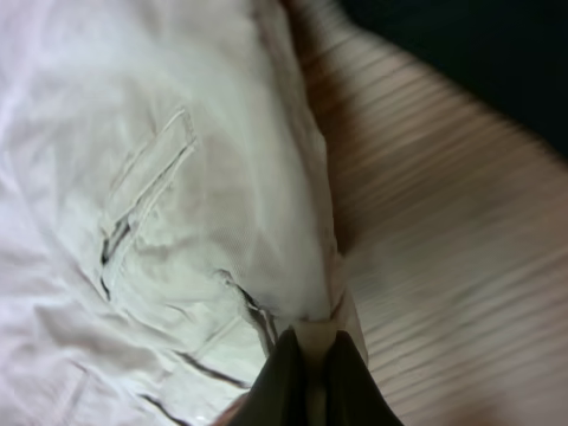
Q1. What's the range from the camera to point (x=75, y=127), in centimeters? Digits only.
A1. 25.6

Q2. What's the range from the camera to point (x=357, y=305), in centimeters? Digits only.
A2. 24.7

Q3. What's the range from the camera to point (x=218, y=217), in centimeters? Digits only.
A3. 24.6

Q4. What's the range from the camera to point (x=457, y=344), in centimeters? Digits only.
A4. 23.6

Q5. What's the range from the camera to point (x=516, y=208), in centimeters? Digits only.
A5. 20.5

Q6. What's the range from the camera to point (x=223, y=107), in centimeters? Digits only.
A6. 22.8

